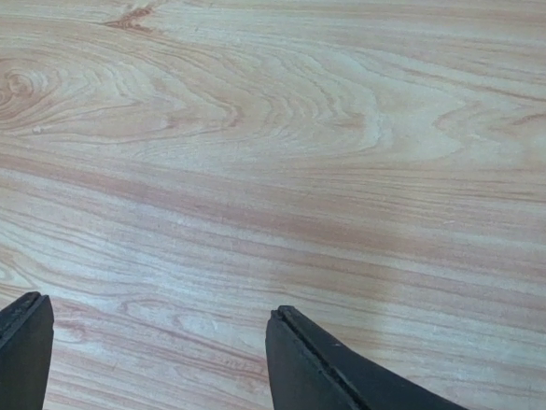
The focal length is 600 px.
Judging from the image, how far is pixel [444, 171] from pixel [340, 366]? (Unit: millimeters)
161 millimeters.
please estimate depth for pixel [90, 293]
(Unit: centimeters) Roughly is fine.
26 centimeters.
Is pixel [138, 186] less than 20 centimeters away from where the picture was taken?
No.
